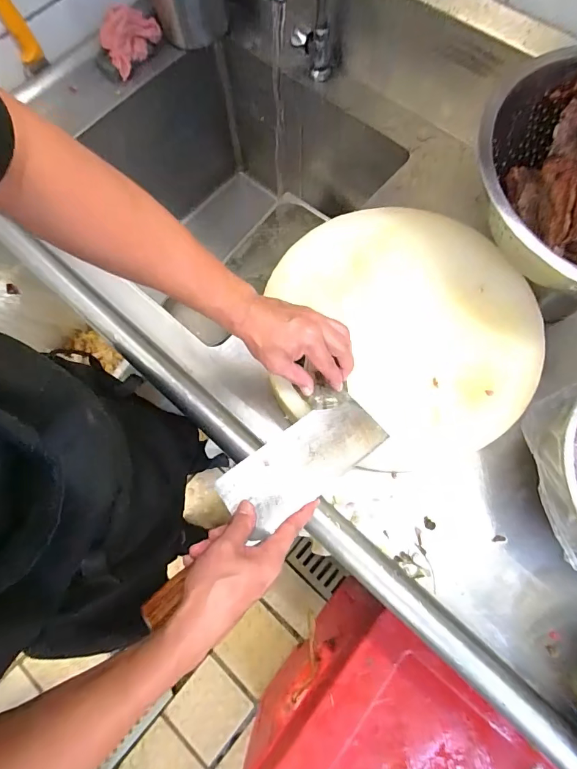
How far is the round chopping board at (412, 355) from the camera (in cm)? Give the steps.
Edges: (353, 211), (484, 447)
Actual size ≈ 35.6 cm
Size in the image = sqrt((484 - 353)^2 + (447 - 211)^2) = 270 px
Focal length ≈ 400 px
Distance = focal length * actual size / size in the image = 400 * 35.6 / 270 = 52.7 cm
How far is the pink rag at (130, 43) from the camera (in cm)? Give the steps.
Edges: (124, 5), (124, 82)
Actual size ≈ 14.1 cm
Size in the image = 82 - 5 = 77 px
Distance = focal length * actual size / size in the image = 400 * 14.1 / 77 = 73.2 cm
